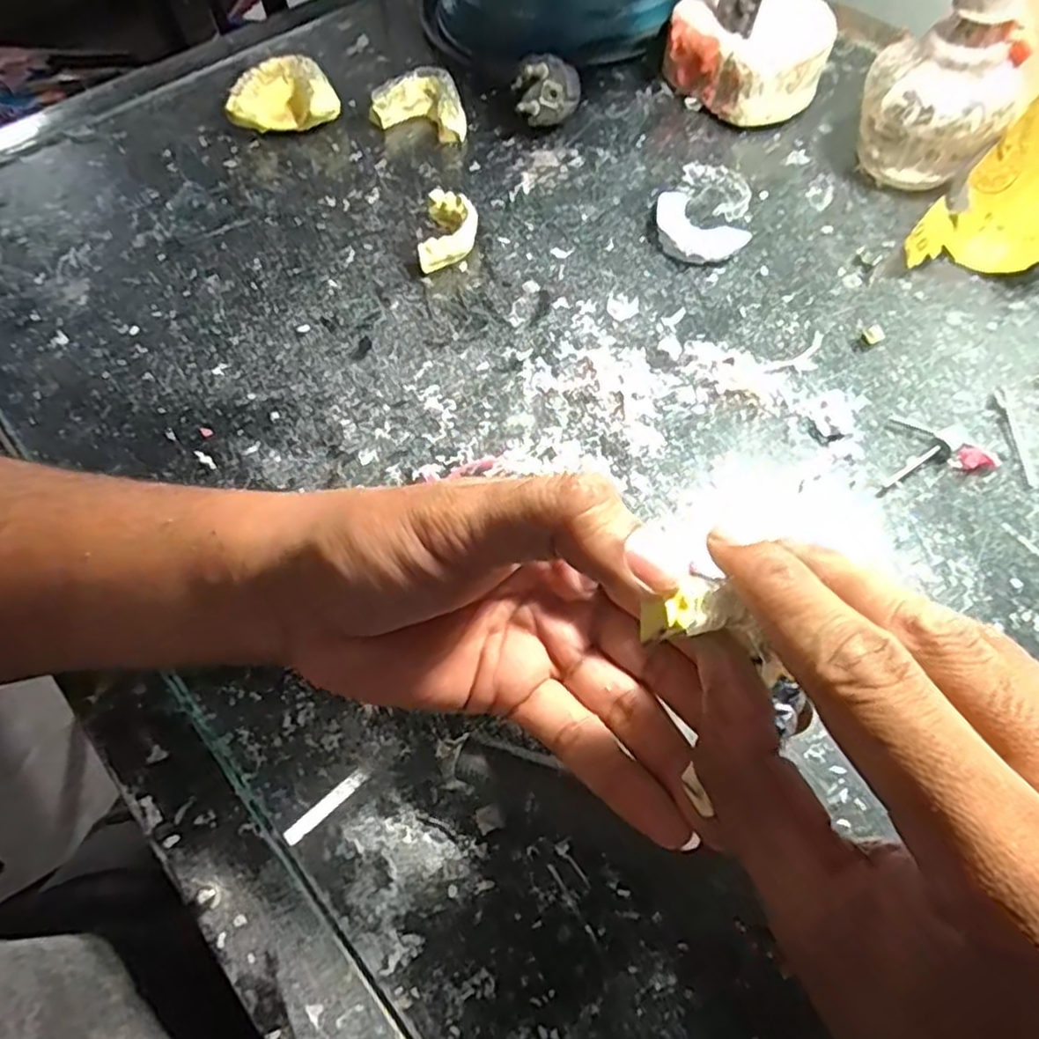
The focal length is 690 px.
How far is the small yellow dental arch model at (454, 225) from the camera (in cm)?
37.1
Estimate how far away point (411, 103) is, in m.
0.41
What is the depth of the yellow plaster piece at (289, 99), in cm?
42.9
